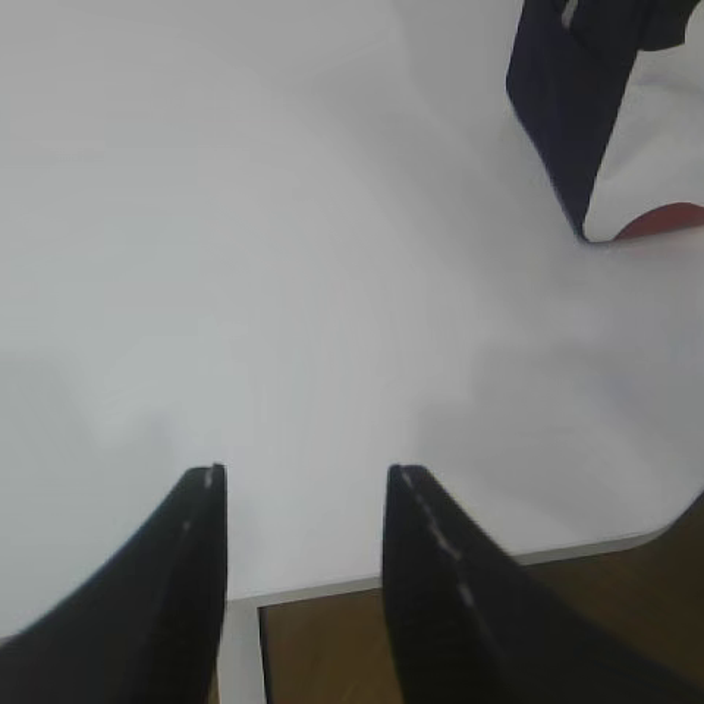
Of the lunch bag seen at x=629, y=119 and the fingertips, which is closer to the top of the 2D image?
the lunch bag seen at x=629, y=119
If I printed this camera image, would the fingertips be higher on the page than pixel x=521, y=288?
no
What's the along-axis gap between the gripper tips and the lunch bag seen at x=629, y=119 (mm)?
254
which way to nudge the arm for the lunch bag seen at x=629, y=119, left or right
right
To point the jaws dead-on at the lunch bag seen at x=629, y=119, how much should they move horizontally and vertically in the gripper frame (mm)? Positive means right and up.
(153, 45)
